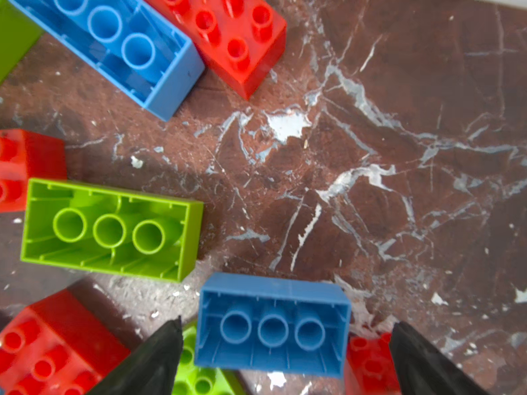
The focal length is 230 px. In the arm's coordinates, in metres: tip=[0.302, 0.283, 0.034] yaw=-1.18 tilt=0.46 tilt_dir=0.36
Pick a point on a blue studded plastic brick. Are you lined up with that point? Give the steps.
Blue studded plastic brick: at (270, 324)
Going straight down, the gripper lands at: (280, 326)
Error right in the image ≈ -0.005 m
Error up in the image ≈ -0.001 m
Image right, in the arm's axes = (cos(yaw), sin(yaw)) = (cos(-1.18), sin(-1.18)) = (0.381, -0.925)
Image up, in the arm's axes = (-sin(yaw), cos(yaw)) = (0.925, 0.381)
Move = error right * image right + error up * image up = -0.005 * (0.381, -0.925) + (-0.001) * (0.925, 0.381) = (-0.003, 0.004) m
Goal = tip + move = (0.302, 0.283) + (-0.003, 0.004) = (0.299, 0.287) m
Distance to move = sqrt((-0.003)^2 + 0.004^2) = 0.005 m
Lined up (within 0.02 m)? 0.005 < 0.02, so yes
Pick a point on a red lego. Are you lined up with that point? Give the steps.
Red lego: at (54, 353)
Going straight down, the gripper lands at: (280, 326)
Error right in the image ≈ -0.097 m
Error up in the image ≈ -0.011 m
Image right, in the arm's axes = (cos(yaw), sin(yaw)) = (cos(-1.18), sin(-1.18)) = (0.381, -0.925)
Image up, in the arm's axes = (-sin(yaw), cos(yaw)) = (0.925, 0.381)
Move = error right * image right + error up * image up = -0.097 * (0.381, -0.925) + (-0.011) * (0.925, 0.381) = (-0.047, 0.086) m
Goal = tip + move = (0.302, 0.283) + (-0.047, 0.086) = (0.255, 0.369) m
Distance to move = sqrt((-0.047)^2 + 0.086^2) = 0.098 m
Lined up (within 0.02 m)? 0.098 >= 0.02, so no
